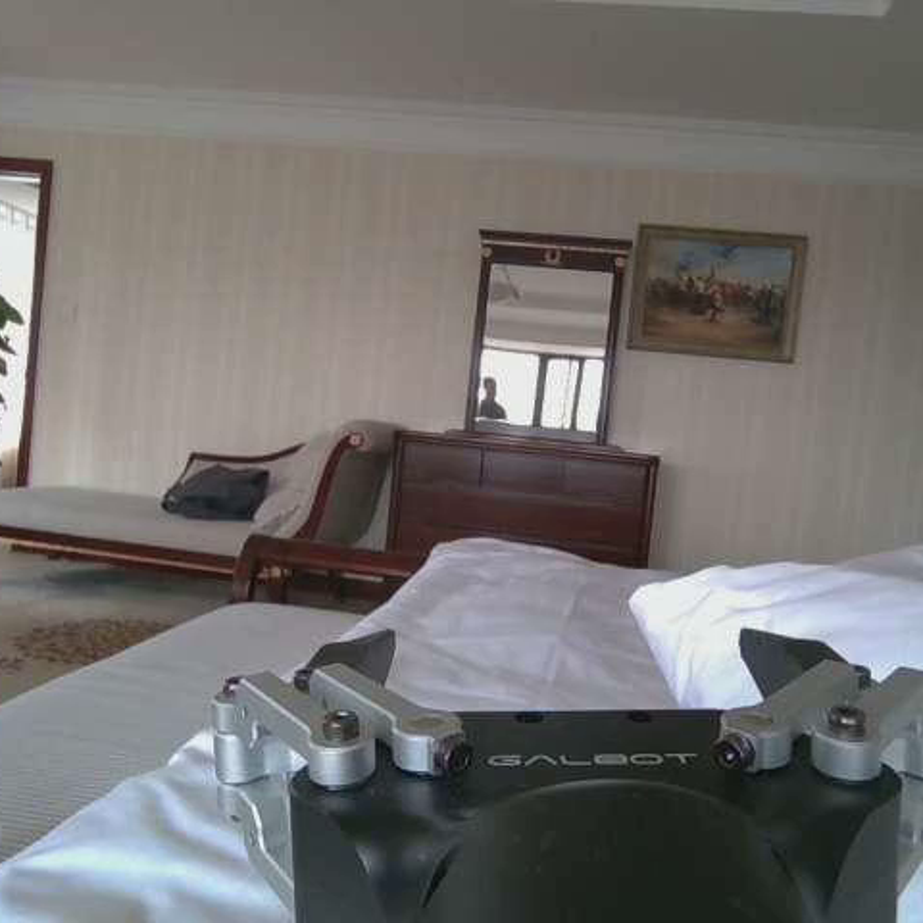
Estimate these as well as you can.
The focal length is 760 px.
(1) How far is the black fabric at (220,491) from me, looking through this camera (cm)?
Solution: It's roughly 335.3 centimeters from the lens.
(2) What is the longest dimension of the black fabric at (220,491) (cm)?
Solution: close to 43.7 centimeters
